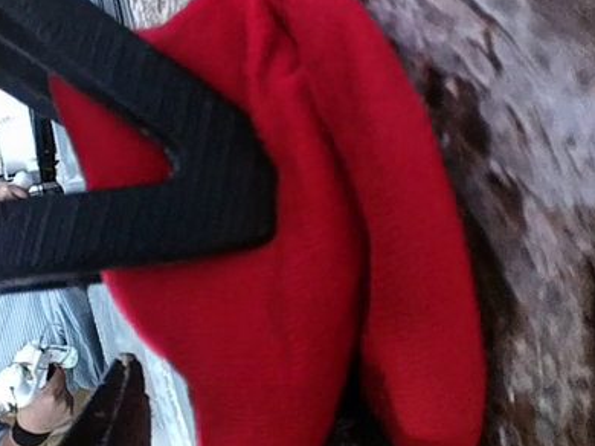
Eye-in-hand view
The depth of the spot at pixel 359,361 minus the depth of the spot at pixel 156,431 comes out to -0.25 metres.
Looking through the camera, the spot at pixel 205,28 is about 0.07 metres away.
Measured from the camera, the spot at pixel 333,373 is 0.06 metres away.
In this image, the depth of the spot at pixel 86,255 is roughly 0.06 metres.
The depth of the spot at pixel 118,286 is 0.07 metres.
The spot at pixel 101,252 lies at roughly 0.06 metres from the camera.
